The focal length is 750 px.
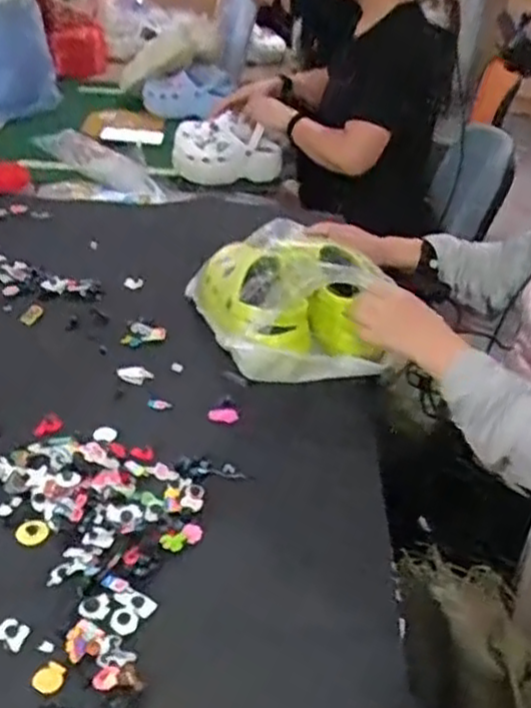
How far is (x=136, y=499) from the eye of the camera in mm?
786

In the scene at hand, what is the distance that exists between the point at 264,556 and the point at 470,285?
654 millimetres

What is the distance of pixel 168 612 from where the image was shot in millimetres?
679

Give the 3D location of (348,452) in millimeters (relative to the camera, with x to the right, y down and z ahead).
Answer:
(105, 125, 943)

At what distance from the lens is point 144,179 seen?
1954mm

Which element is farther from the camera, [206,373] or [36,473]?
[206,373]

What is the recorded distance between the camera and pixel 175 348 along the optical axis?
3.559ft

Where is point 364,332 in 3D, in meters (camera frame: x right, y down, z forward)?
(0.124, -0.026, 0.943)

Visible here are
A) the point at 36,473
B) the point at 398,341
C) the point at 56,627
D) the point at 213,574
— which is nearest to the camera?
the point at 56,627

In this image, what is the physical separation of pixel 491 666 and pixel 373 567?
0.160m

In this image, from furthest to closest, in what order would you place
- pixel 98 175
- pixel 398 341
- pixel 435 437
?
1. pixel 98 175
2. pixel 435 437
3. pixel 398 341

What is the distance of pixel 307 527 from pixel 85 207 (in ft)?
3.048

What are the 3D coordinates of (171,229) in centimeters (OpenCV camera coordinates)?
(-17.7, -23.4, 144.4)

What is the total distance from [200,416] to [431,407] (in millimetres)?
309

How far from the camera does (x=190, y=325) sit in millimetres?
1149

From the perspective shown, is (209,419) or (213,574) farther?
(209,419)

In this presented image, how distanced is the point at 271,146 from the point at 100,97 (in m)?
0.780

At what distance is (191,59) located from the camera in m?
2.552

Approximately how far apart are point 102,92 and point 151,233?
1311 mm

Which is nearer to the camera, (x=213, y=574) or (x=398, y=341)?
(x=213, y=574)

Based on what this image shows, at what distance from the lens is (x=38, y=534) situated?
749 mm

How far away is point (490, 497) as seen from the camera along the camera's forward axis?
3.440ft

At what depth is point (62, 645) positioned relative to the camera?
0.637 m
